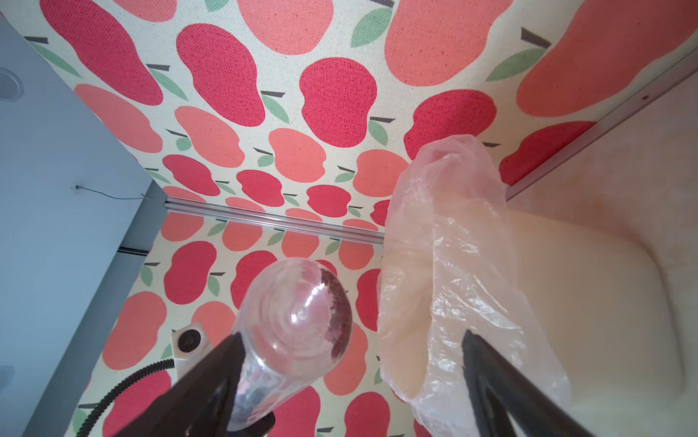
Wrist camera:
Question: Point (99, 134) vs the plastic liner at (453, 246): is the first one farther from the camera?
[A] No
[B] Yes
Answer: [B] Yes

